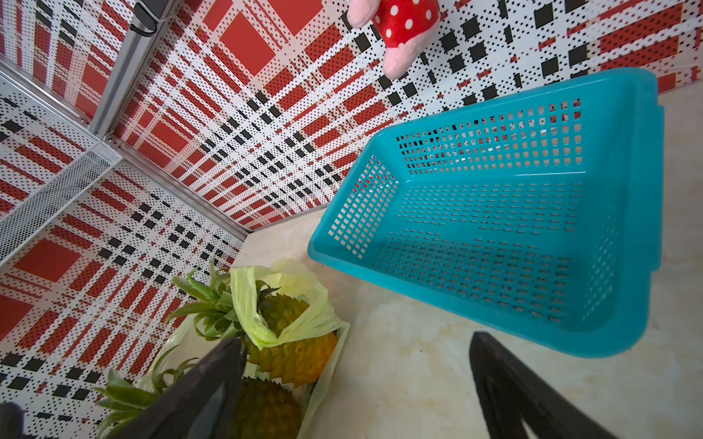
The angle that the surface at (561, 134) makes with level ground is 79°.
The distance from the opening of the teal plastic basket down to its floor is 4 inches.
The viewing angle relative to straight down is 55°.
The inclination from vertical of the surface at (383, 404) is 90°.
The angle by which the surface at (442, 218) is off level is 1°.
